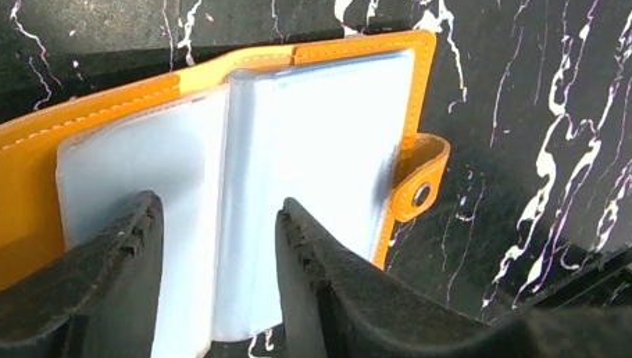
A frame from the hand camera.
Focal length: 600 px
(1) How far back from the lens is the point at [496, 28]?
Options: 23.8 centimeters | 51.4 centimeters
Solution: 23.8 centimeters
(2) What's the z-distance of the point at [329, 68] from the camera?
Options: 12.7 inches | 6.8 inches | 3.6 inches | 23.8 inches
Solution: 6.8 inches
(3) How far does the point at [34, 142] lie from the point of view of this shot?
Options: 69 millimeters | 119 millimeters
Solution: 119 millimeters
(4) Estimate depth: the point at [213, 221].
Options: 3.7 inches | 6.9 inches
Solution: 6.9 inches
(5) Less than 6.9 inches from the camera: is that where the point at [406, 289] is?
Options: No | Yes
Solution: Yes
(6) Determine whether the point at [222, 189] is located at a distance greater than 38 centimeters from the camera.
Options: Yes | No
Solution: No
